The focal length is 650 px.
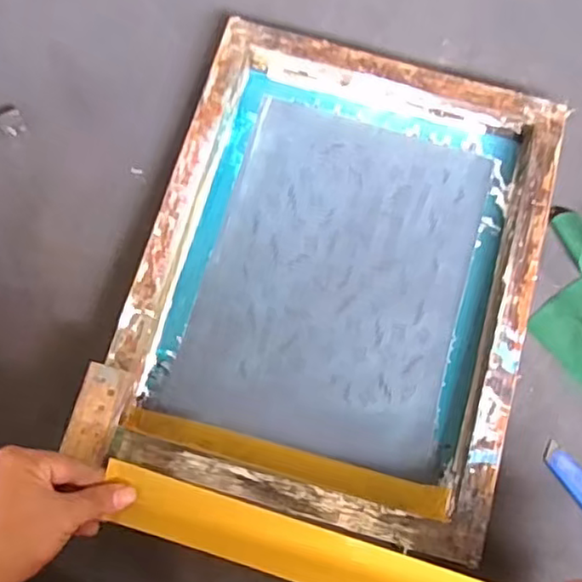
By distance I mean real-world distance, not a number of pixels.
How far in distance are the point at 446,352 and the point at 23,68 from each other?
52.4 cm

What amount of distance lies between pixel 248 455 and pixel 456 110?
1.319 feet

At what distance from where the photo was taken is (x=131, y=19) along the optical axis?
0.722 meters

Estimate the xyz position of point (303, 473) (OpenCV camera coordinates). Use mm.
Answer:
(12, 170, 589)

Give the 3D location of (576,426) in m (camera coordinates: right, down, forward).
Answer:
(0.266, 0.128, 0.595)

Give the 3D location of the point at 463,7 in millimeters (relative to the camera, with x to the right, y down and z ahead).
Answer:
(194, -315, 752)

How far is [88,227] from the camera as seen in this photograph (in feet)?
2.160

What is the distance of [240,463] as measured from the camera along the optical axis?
55.0 centimetres

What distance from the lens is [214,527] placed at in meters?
0.509

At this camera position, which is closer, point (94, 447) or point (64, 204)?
point (94, 447)

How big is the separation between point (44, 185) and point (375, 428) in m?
0.408

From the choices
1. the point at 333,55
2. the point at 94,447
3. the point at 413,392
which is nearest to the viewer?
the point at 94,447

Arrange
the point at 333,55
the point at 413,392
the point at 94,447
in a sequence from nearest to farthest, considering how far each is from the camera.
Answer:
the point at 94,447 < the point at 413,392 < the point at 333,55

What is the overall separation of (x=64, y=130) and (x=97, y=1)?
0.161 m

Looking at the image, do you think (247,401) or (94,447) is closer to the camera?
(94,447)

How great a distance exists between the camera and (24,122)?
2.206 ft

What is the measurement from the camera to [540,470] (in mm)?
588

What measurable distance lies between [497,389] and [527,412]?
57mm

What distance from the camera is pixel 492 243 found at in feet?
2.143

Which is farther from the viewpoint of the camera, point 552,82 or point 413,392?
point 552,82

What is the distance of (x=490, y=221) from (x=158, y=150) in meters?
0.347

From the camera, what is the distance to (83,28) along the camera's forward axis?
0.718 m

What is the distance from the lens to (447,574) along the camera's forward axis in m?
0.482
